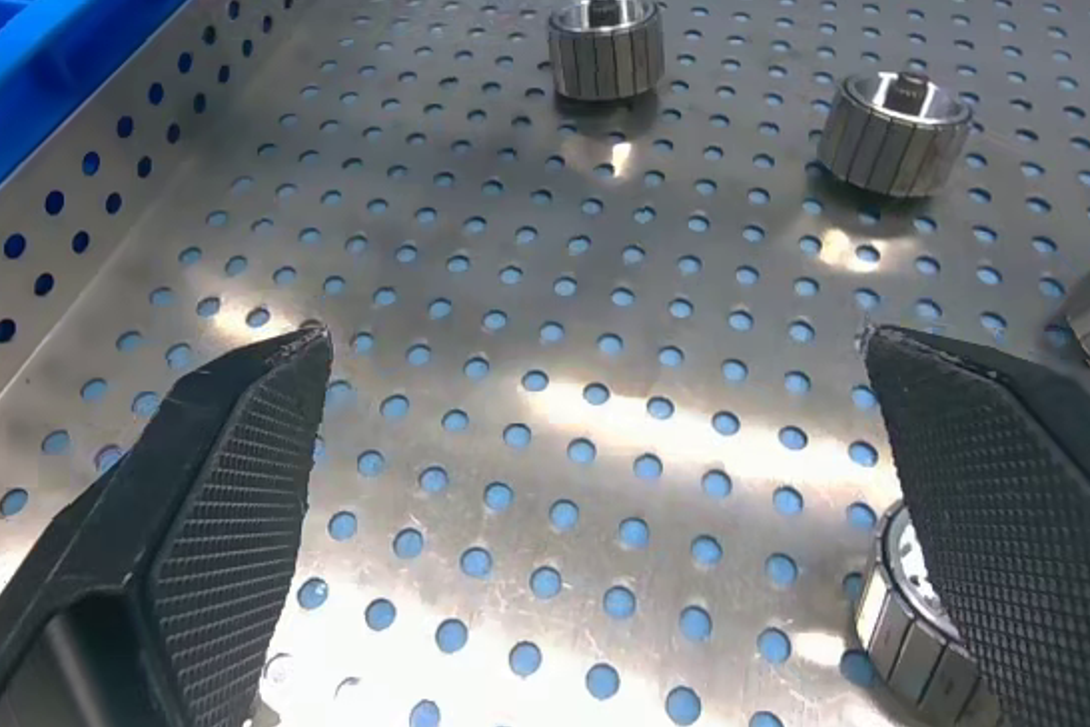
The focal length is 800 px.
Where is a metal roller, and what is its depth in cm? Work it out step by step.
Location: (897, 132)
Opposite edges: (832, 110), (958, 155)
Size in the image = sqrt((958 - 832)**2 + (155 - 110)**2) = 134 px
Physical size ~ 3.6 cm
Depth = focal length * physical size / size in the image = 800 * 3.6 / 134 = 21.5 cm
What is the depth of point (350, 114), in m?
0.27
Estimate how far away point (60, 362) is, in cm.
20.9
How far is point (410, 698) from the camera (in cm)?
15.4
